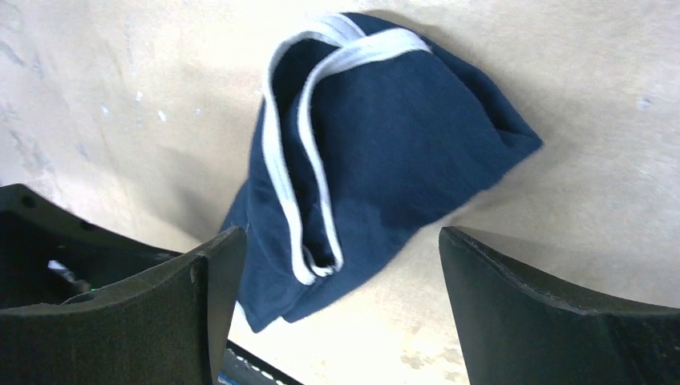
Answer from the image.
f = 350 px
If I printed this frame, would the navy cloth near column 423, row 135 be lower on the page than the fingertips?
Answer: No
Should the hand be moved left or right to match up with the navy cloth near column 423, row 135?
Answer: Right
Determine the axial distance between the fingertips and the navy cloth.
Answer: 0.4in
